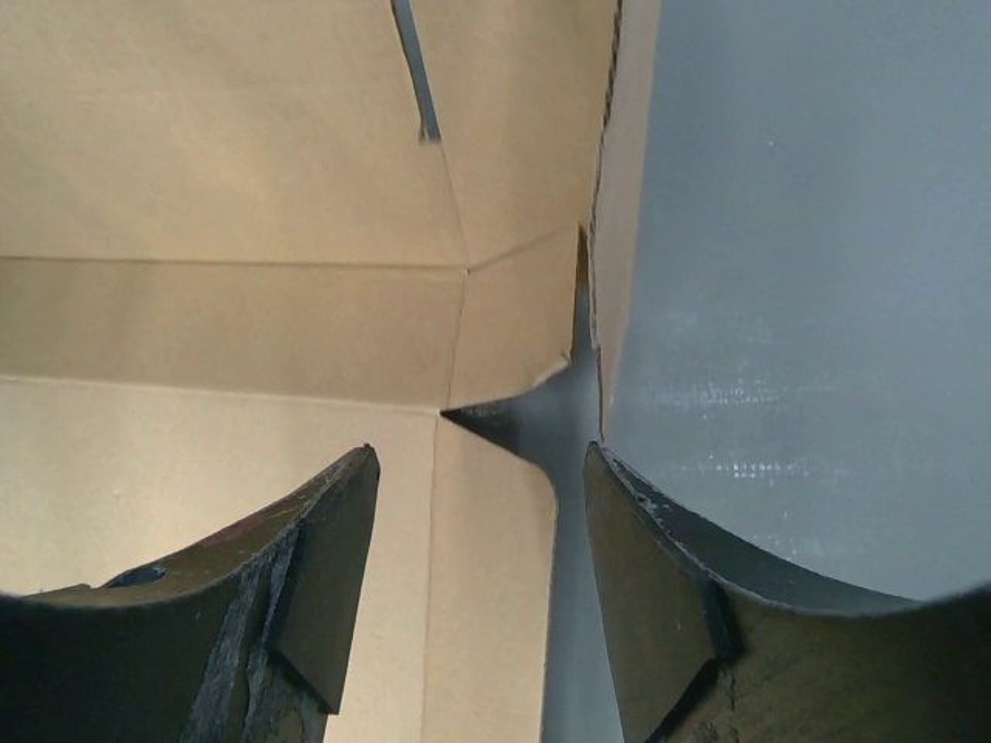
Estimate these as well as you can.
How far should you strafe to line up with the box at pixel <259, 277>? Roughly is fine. Approximately 10 centimeters to the left.
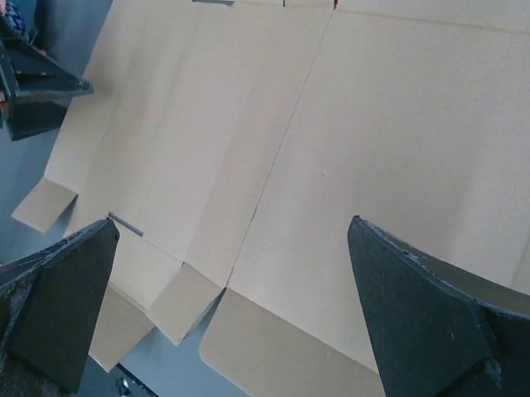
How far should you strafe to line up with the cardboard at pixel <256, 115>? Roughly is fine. Approximately 2 centimeters to the right.
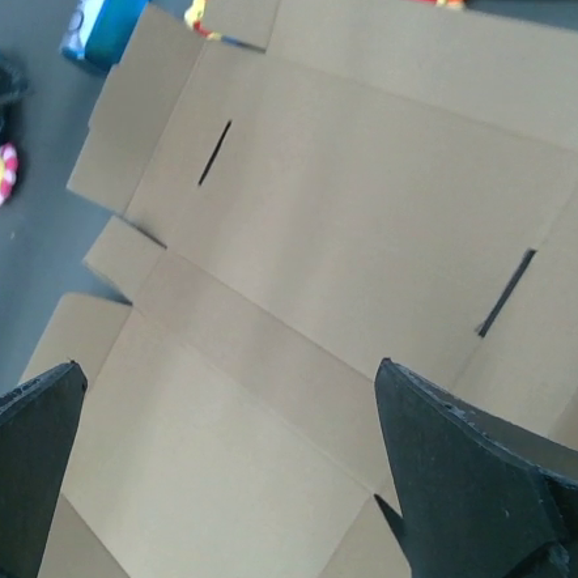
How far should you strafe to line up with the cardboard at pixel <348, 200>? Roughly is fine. Approximately 8 centimeters to the right.
